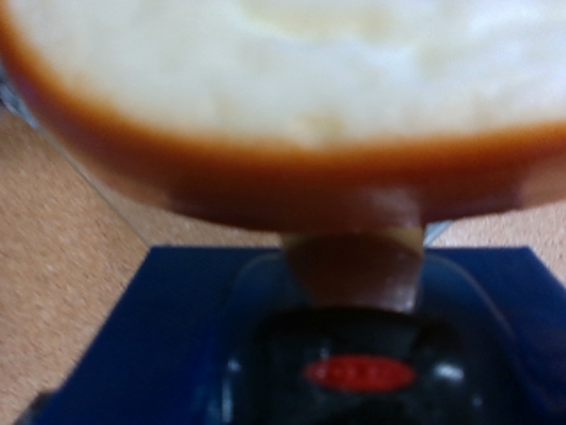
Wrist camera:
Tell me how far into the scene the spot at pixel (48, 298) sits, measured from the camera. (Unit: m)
about 0.29m
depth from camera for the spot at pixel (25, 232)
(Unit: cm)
about 29cm
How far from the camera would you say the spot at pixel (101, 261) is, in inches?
about 11in
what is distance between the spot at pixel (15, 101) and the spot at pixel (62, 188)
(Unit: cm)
about 7cm
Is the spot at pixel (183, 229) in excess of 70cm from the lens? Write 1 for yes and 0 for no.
0
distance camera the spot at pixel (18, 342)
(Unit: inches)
about 11in
